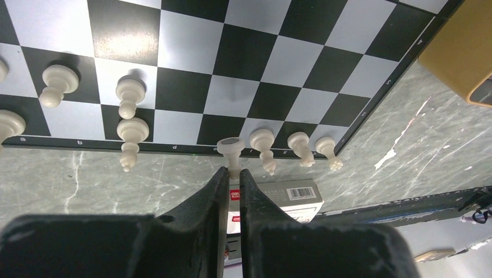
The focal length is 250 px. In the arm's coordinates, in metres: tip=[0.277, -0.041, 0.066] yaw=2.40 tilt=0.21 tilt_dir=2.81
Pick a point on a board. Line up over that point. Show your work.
Board: at (288, 66)
Spot straight below the gripper: (225, 119)
Gap right in the image ≈ 0.041 m
Gap up in the image ≈ 0.039 m
Image right, in the arm's axes = (cos(yaw), sin(yaw)) = (cos(2.40), sin(2.40)) = (-0.737, 0.675)
Image up, in the arm's axes = (-sin(yaw), cos(yaw)) = (-0.675, -0.737)
Move = gap right × image right + gap up × image up = 0.041 × (-0.737, 0.675) + 0.039 × (-0.675, -0.737) = (-0.057, -0.001) m
Goal = tip + move = (0.277, -0.041) + (-0.057, -0.001) = (0.220, -0.042) m
Distance to move = √((-0.057)² + (-0.001)²) = 0.057 m
Already lined up (within 0.02 m)? 0.057 ≥ 0.02, so no
